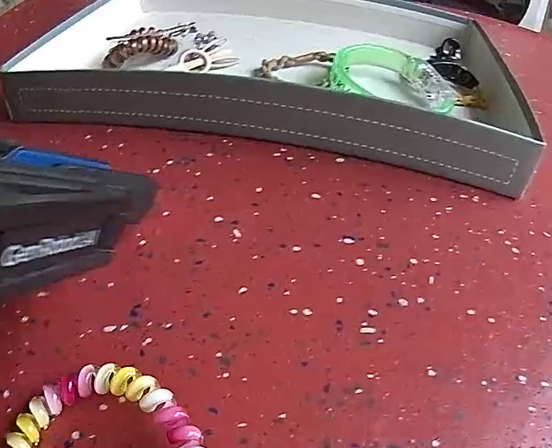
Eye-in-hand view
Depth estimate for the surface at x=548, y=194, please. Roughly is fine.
The camera is 25 cm from the surface at x=548, y=194.
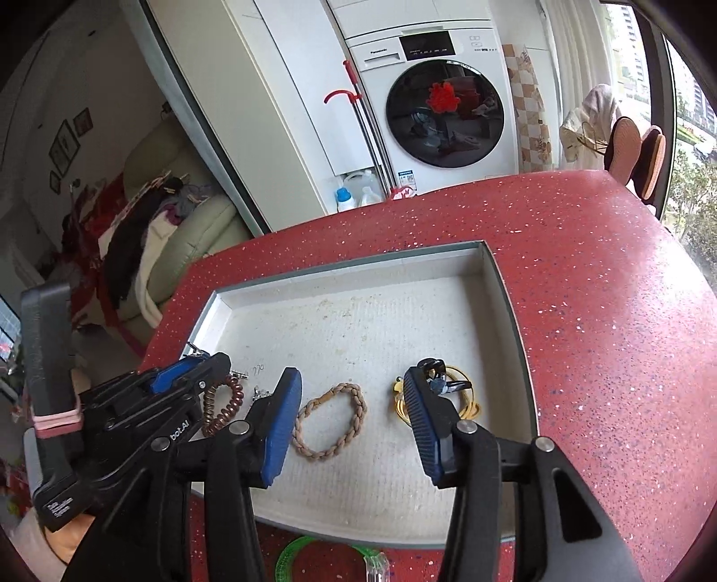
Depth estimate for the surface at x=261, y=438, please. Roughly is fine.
The camera is 7 cm from the surface at x=261, y=438.
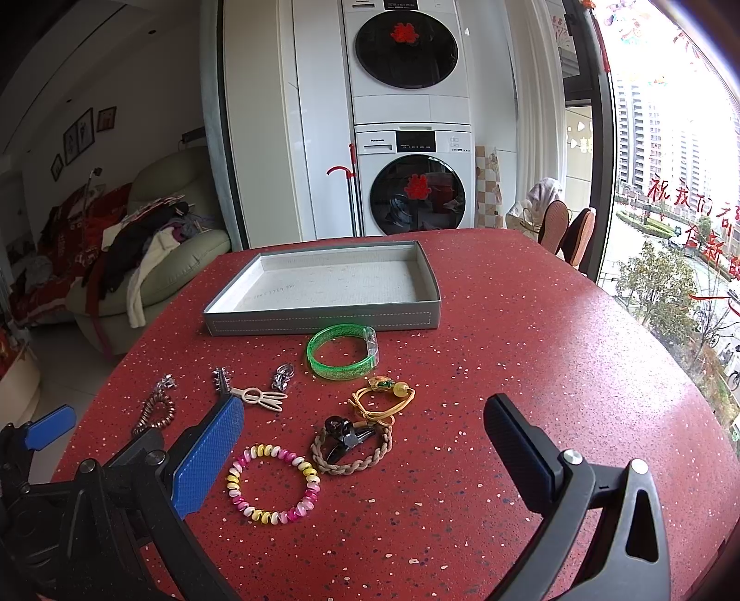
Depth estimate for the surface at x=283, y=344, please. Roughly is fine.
The camera is 32 cm from the surface at x=283, y=344.
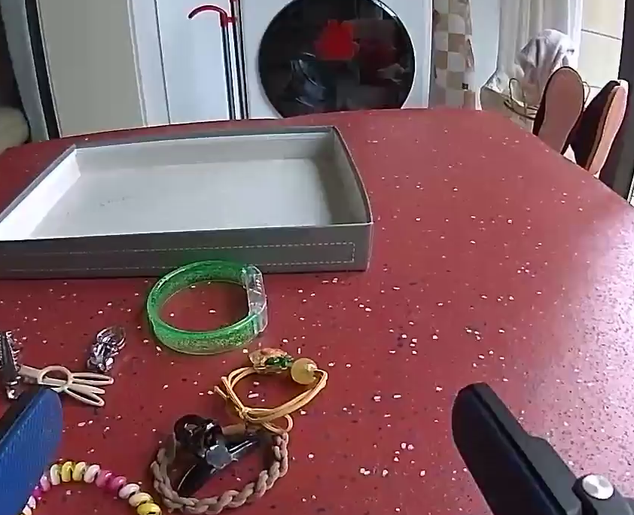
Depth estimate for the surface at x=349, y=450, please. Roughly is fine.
The camera is 20 cm from the surface at x=349, y=450.
